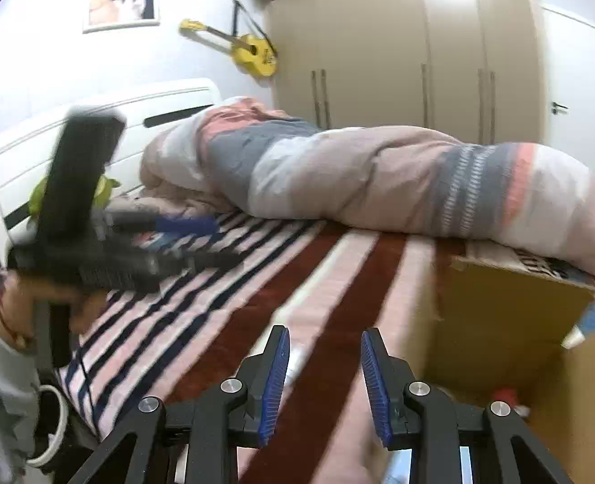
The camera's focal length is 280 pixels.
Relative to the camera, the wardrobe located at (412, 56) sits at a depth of 151.6 centimetres.
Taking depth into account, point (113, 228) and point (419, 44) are 209.9 centimetres apart.
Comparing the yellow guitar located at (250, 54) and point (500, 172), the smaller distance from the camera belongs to point (500, 172).
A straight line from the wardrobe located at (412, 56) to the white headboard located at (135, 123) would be 177.6 centimetres long.
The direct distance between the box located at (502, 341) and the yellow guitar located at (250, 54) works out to 223.7 centimetres.
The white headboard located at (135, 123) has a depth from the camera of 109.4 centimetres.
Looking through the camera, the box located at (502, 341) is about 18.0 centimetres away.
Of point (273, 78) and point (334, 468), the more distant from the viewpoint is point (273, 78).
